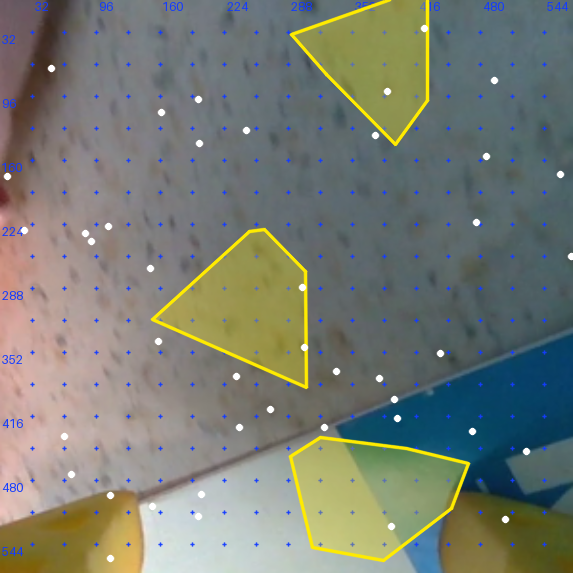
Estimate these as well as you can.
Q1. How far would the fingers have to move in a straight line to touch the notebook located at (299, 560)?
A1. 0.8 inches.

